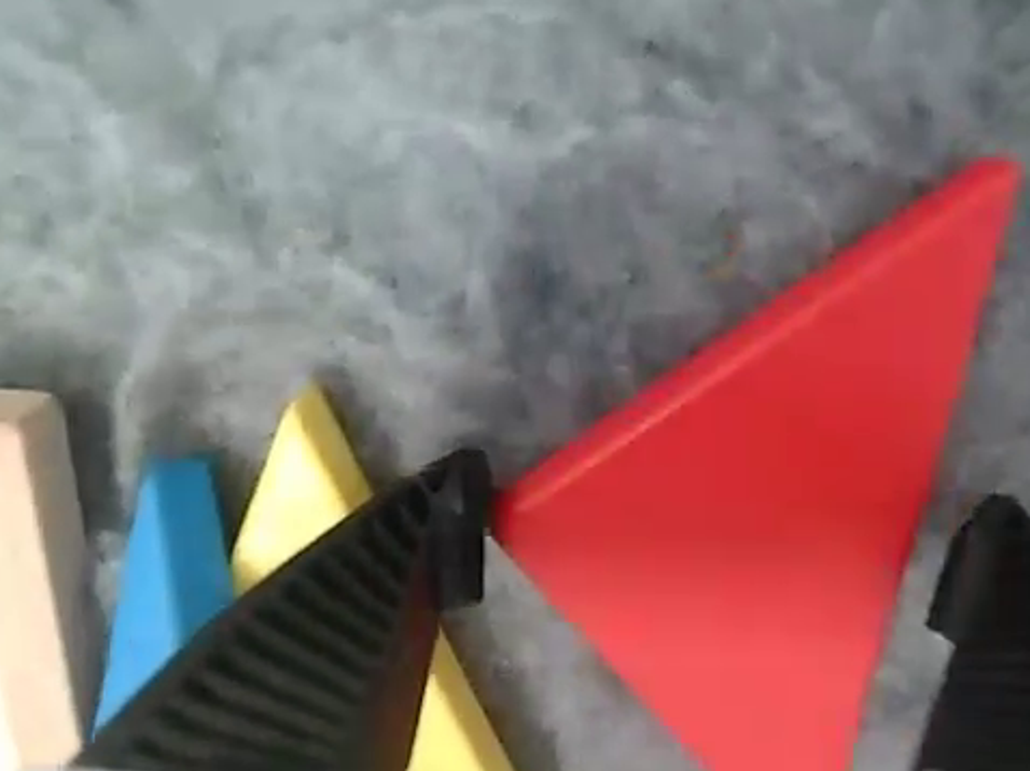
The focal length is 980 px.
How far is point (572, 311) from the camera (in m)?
0.113
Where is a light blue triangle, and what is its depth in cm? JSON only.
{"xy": [177, 571], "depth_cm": 11.2}
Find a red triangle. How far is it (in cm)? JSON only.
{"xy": [722, 533], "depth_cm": 11.1}
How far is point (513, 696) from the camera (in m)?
0.131
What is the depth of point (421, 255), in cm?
11.1
